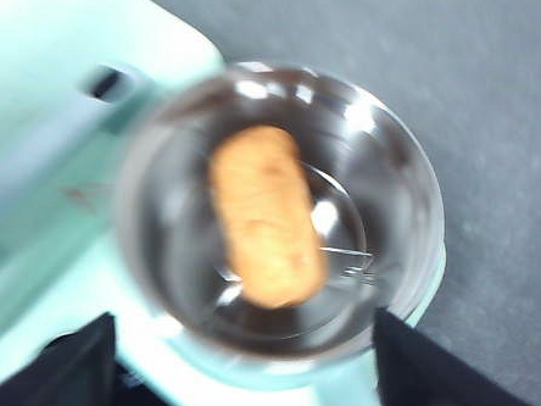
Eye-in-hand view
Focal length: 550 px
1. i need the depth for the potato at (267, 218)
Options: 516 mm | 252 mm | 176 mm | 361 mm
252 mm
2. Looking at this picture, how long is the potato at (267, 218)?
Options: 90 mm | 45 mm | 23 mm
90 mm
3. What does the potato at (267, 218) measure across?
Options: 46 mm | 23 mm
46 mm
